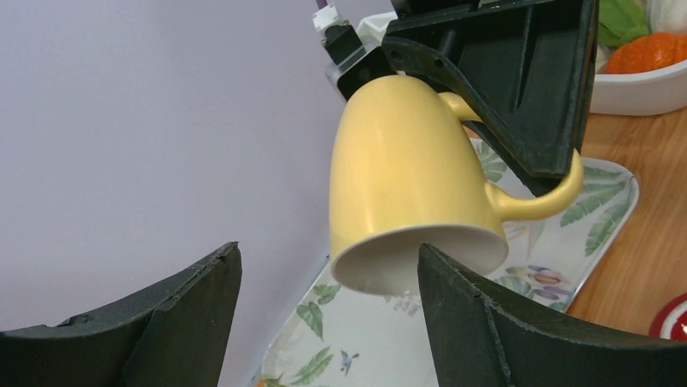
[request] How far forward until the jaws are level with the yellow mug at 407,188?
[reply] 20 mm
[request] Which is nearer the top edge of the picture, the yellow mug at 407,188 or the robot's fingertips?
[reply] the yellow mug at 407,188
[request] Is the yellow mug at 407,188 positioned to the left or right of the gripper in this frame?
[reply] right
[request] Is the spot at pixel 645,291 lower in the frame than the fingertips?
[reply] yes
